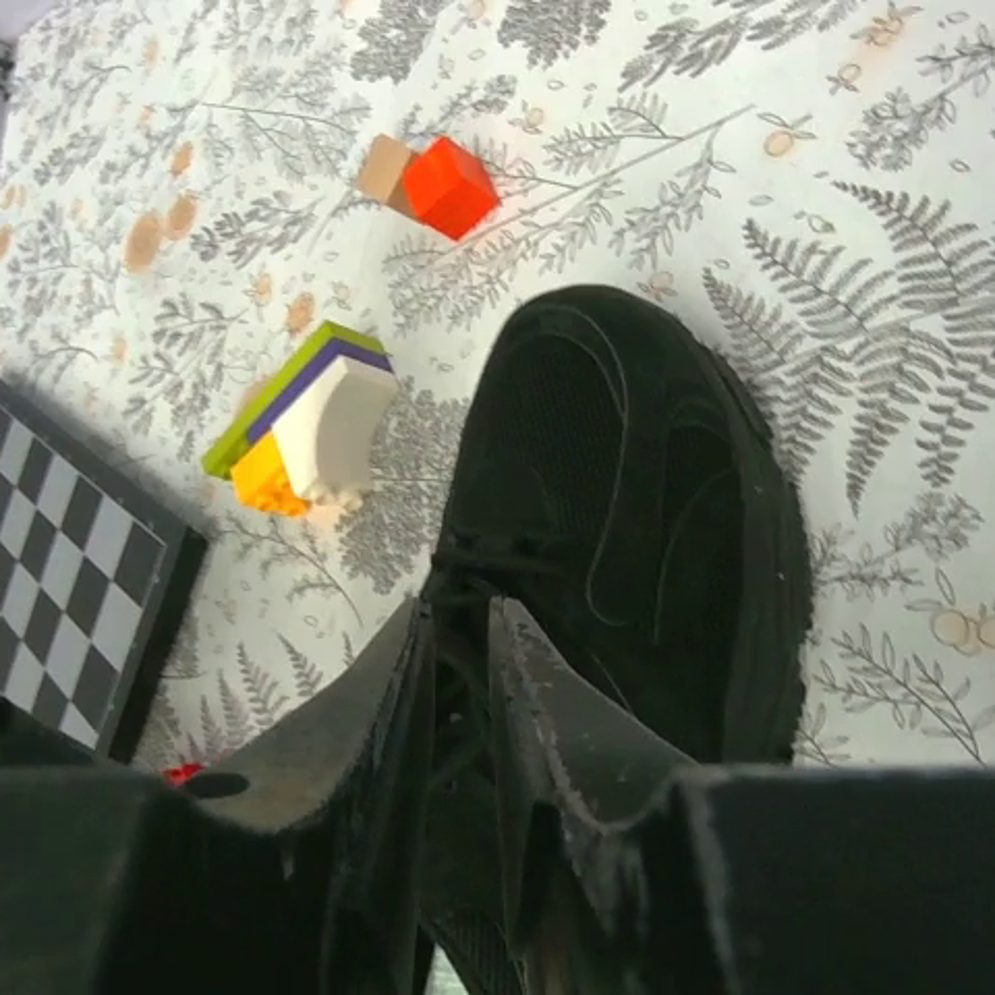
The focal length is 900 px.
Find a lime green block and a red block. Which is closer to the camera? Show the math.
Lime green block: pixel (226, 450), depth ≈ 40.2 cm
Red block: pixel (446, 181), depth ≈ 34.9 cm
Depths: 34.9 < 40.2
Closer to the camera: red block
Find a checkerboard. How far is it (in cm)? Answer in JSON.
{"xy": [44, 602], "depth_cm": 51.3}
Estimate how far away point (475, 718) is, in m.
0.224
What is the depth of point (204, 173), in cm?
51.3
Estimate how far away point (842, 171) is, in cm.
27.3
